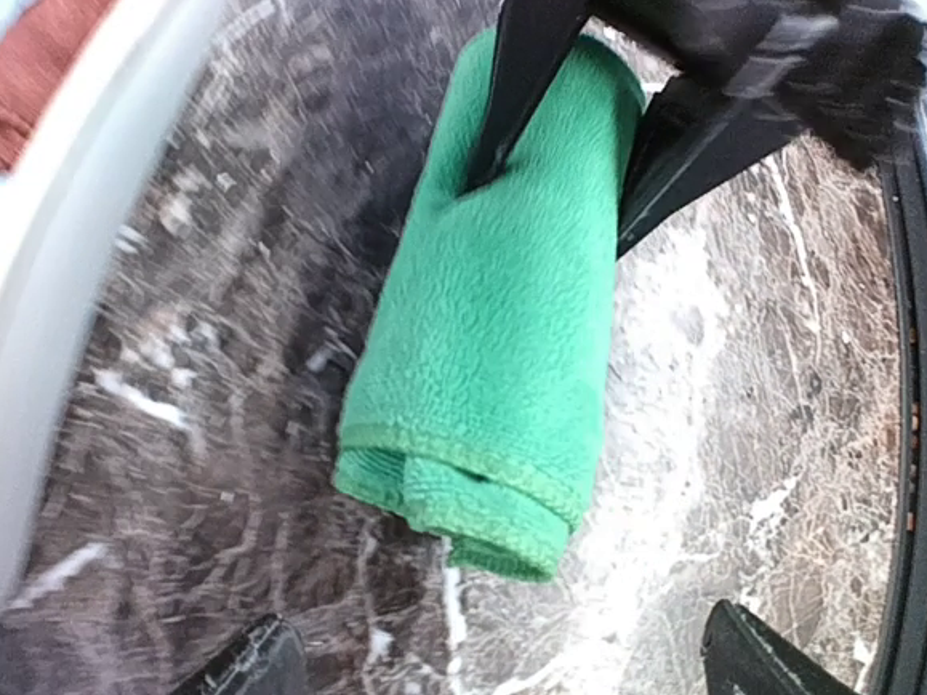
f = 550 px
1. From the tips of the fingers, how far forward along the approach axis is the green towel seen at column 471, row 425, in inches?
1.1
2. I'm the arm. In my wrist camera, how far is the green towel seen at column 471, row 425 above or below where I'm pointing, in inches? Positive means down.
-1.3
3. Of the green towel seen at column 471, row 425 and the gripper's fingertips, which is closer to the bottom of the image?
the gripper's fingertips
